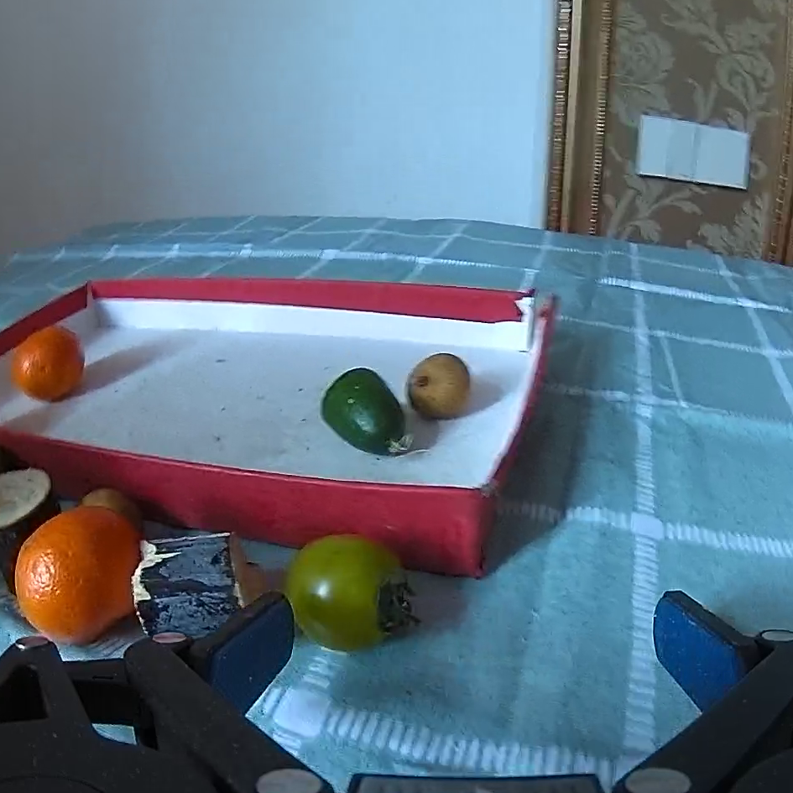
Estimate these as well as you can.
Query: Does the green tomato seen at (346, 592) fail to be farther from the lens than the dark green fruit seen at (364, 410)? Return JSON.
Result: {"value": "yes"}
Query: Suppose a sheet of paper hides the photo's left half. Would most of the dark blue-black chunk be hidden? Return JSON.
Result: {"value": "yes"}
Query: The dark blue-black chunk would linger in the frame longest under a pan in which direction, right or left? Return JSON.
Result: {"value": "left"}
